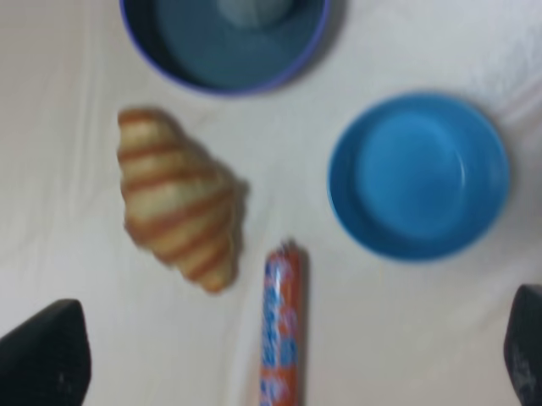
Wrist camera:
**distance from fingertips to the sausage @ (281, 326), in cm?**
The gap is 25.6 cm.

